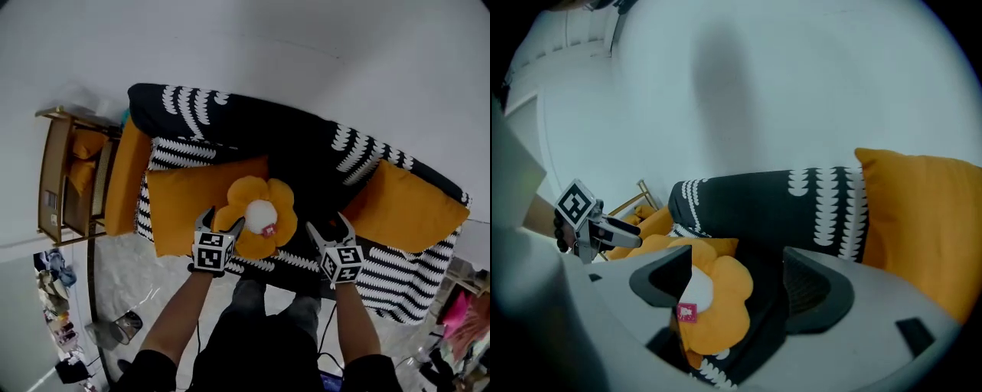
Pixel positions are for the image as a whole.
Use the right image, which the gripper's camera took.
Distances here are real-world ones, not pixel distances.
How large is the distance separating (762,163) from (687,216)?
521 millimetres

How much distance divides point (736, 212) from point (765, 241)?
134 millimetres

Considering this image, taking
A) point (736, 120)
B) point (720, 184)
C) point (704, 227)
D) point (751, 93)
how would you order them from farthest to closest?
point (704, 227) → point (720, 184) → point (736, 120) → point (751, 93)

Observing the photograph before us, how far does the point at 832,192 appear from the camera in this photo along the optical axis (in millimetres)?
200

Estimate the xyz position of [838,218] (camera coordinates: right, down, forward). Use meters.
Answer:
(0.212, 0.053, 0.198)

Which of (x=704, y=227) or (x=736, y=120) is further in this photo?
(x=704, y=227)

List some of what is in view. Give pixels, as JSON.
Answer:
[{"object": "small pink cloth tag", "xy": [686, 311]}]

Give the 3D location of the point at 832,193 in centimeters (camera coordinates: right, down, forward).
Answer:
(19.4, -0.1, 20.1)

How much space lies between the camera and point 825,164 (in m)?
0.23

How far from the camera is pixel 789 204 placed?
26.6 cm

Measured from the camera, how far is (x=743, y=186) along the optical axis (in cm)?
35.0

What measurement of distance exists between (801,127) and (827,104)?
77 mm

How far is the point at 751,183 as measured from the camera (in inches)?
13.24

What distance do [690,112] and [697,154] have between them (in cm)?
18.1

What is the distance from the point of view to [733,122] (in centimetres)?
31.6

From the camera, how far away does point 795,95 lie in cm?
19.7

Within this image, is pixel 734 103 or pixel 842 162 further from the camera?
pixel 734 103

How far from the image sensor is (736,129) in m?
0.33
